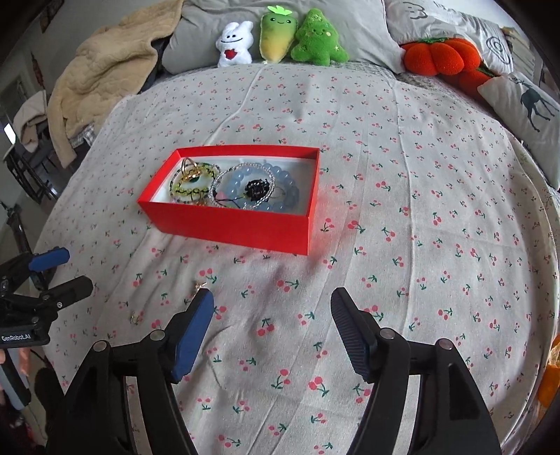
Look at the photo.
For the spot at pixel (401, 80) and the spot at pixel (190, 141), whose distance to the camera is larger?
spot at pixel (401, 80)
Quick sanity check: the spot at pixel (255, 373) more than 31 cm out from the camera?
no
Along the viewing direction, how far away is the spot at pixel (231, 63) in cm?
50.3
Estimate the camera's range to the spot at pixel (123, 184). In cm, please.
29.3
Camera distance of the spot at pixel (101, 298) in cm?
19.2
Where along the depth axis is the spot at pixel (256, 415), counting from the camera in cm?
12.1
